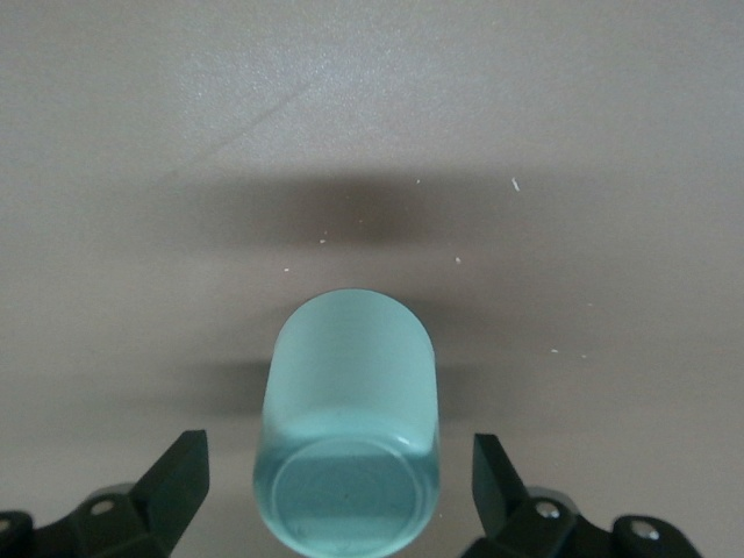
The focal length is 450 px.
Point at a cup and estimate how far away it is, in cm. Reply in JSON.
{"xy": [347, 467], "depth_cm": 12.4}
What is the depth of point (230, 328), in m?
0.20
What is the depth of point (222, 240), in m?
0.19
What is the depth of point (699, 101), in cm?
17.7
